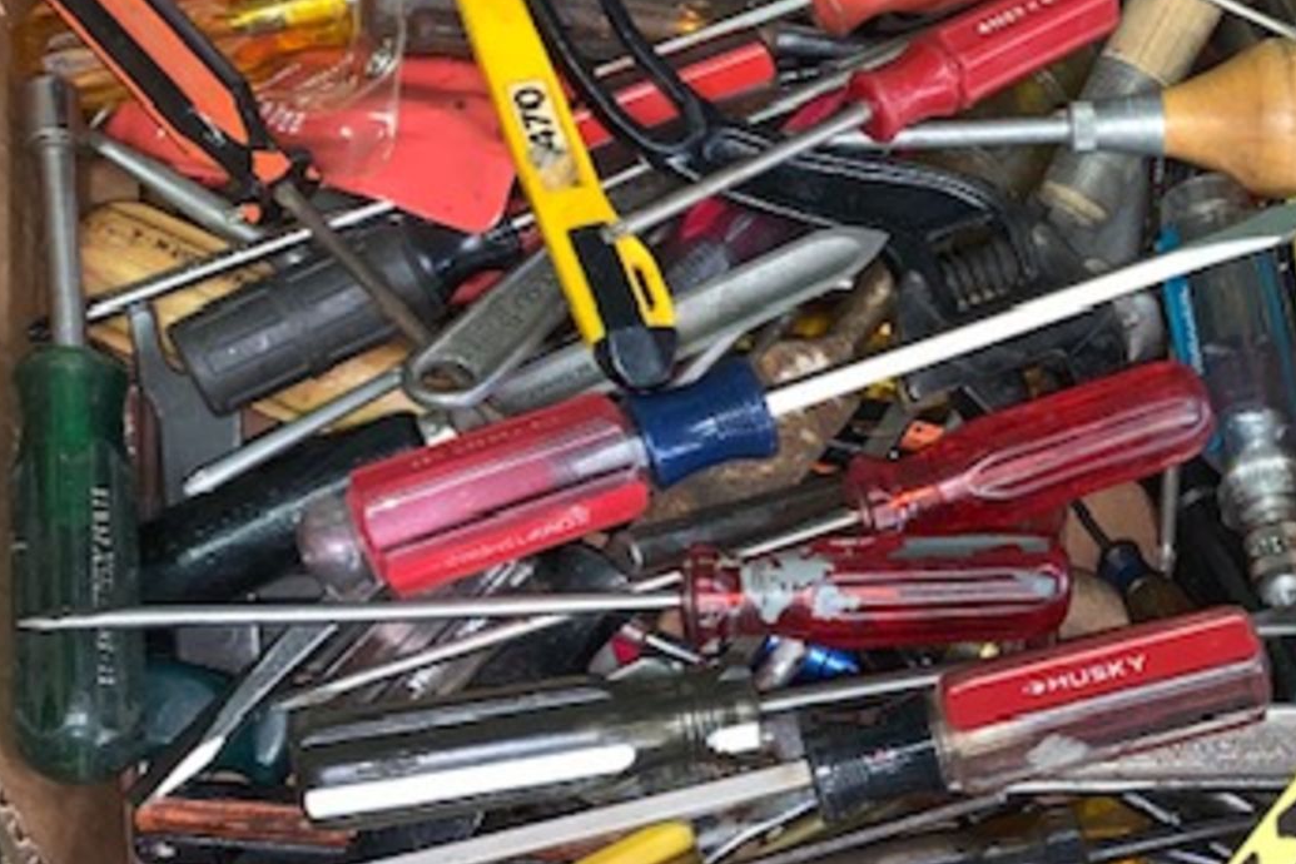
The spot at (251,670) lies at roughly 103 centimeters from the camera.
In camera coordinates, the green handled screwdriver near (73,505) has a depth of 99 centimeters.
Going straight from the green handled screwdriver near (73,505) to the spot at (266,675) covers 7 centimeters.
In the real scene, the spot at (251,670) and the spot at (1168,857) are separated by 25 centimeters, point to point.
Measured from the camera, the spot at (708,630) is 101 centimeters away.
The image puts the spot at (1168,857) at a depth of 106 centimeters.
The range from the camera to the spot at (266,675) is 102 centimeters.
